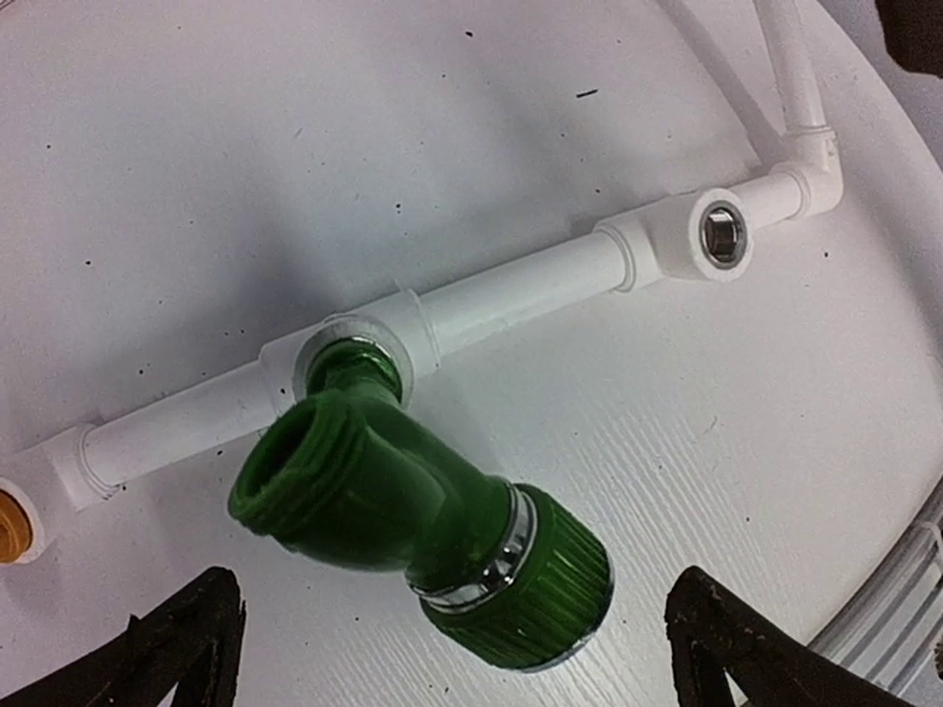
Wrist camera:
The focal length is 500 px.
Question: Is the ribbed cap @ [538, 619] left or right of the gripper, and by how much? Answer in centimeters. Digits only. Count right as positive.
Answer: +1.5

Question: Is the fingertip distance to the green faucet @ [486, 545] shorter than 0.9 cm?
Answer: No.

